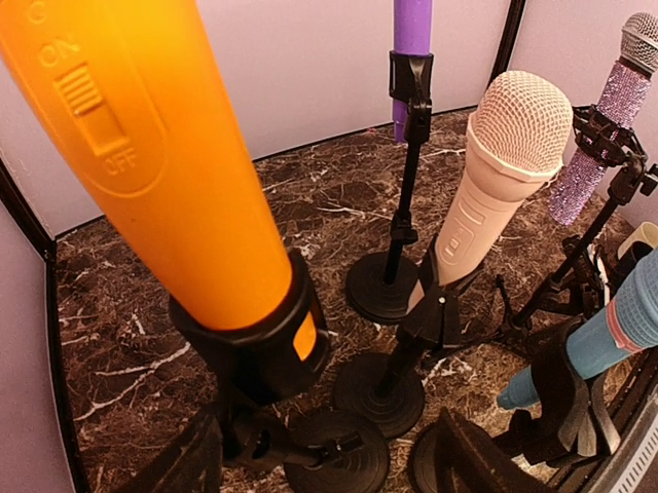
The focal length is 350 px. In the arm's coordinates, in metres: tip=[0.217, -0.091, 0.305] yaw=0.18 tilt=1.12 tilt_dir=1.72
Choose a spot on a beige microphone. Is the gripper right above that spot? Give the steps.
Beige microphone: at (519, 125)
Going straight down, the gripper lands at: (310, 479)
Offset right in the image ≈ 0.077 m
Offset up in the image ≈ 0.098 m
Image right, in the arm's axes = (cos(yaw), sin(yaw)) = (cos(0.18), sin(0.18)) = (0.984, 0.179)
Image up, in the arm's axes = (-sin(yaw), cos(yaw)) = (-0.179, 0.984)
Move = offset right · image right + offset up · image up = 0.077 · (0.984, 0.179) + 0.098 · (-0.179, 0.984) = (0.058, 0.110) m
New position = tip + move = (0.217, -0.091) + (0.058, 0.110) = (0.275, 0.019) m
Distance to move = √(0.058² + 0.110²) = 0.124 m
Lined up (within 0.02 m)? 0.124 ≥ 0.02, so no
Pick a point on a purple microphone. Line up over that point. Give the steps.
Purple microphone: at (412, 12)
Going straight down, the gripper lands at: (310, 479)
Offset right in the image ≈ 0.074 m
Offset up in the image ≈ 0.288 m
Image right, in the arm's axes = (cos(yaw), sin(yaw)) = (cos(0.18), sin(0.18)) = (0.984, 0.179)
Image up, in the arm's axes = (-sin(yaw), cos(yaw)) = (-0.179, 0.984)
Move = offset right · image right + offset up · image up = 0.074 · (0.984, 0.179) + 0.288 · (-0.179, 0.984) = (0.021, 0.297) m
New position = tip + move = (0.217, -0.091) + (0.021, 0.297) = (0.238, 0.206) m
Distance to move = √(0.021² + 0.297²) = 0.298 m
Lined up before moving (within 0.02 m)? 0.298 ≥ 0.02, so no
